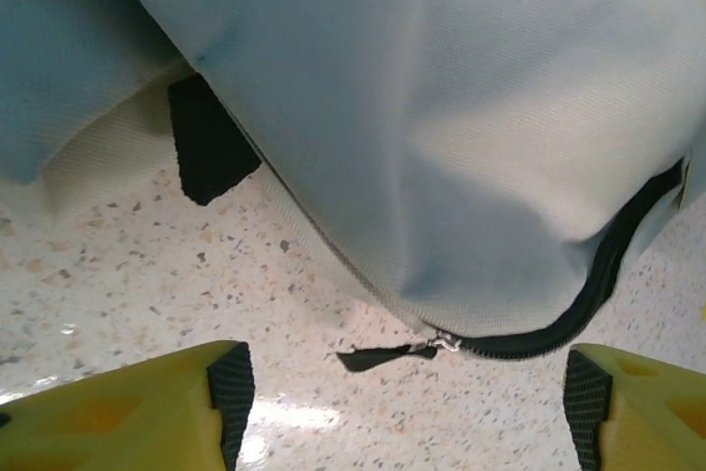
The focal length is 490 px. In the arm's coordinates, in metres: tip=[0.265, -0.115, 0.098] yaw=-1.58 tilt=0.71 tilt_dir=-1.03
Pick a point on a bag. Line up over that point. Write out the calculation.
Bag: pixel (436, 77)
Spot straight below the gripper: (253, 264)
Error right in the picture ≈ 0.037 m
Error up in the picture ≈ 0.060 m
Picture right, in the arm's axes = (cos(yaw), sin(yaw)) = (cos(-1.58), sin(-1.58)) = (-0.009, -1.000)
Picture up, in the arm's axes = (-sin(yaw), cos(yaw)) = (1.000, -0.009)
Move = error right × picture right + error up × picture up = 0.037 × (-0.009, -1.000) + 0.060 × (1.000, -0.009) = (0.060, -0.038) m
New position = tip + move = (0.265, -0.115) + (0.060, -0.038) = (0.325, -0.153) m
Length of the move = √(0.060² + (-0.038)²) = 0.071 m
Lined up already (within 0.02 m)? 0.071 ≥ 0.02, so no
